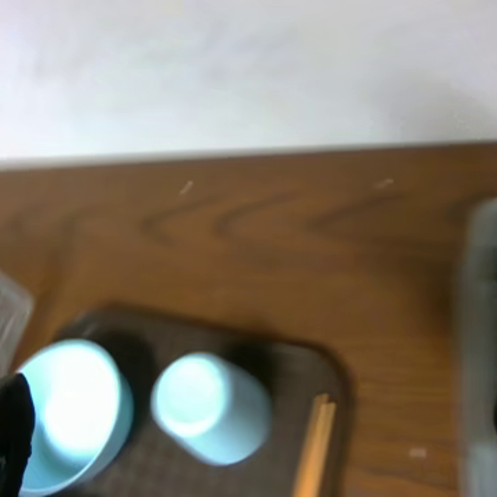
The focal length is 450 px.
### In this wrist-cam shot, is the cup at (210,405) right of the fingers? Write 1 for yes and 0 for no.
0

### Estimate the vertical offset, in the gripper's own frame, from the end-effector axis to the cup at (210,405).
down: 0.152 metres

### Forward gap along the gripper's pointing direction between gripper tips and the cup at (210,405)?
0.158 metres

